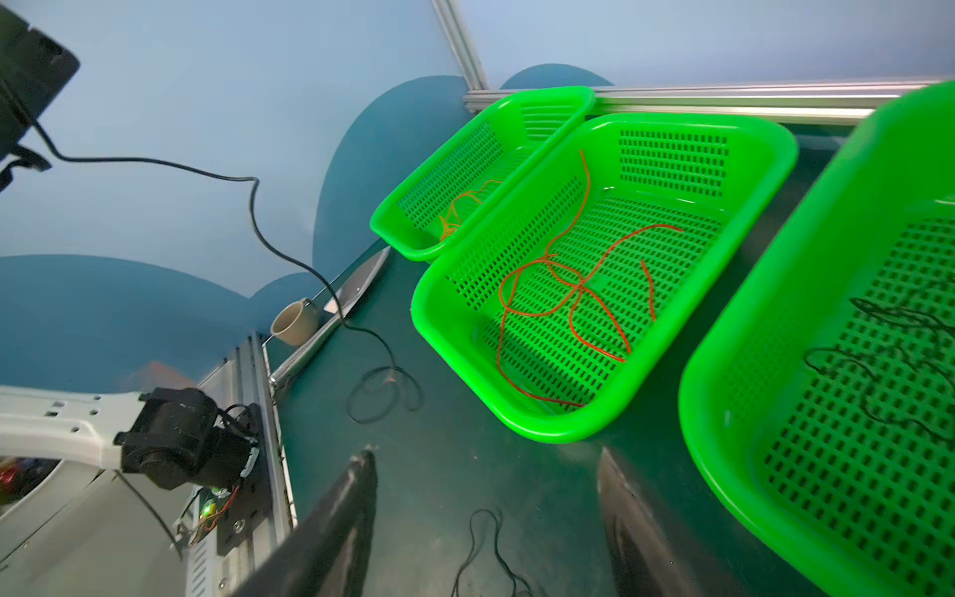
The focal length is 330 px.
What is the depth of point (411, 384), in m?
0.45
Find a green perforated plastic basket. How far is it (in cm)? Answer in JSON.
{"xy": [694, 172], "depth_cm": 40.6}
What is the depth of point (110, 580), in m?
0.47
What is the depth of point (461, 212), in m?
0.67
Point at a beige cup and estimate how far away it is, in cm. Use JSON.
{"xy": [296, 322], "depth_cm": 59.0}
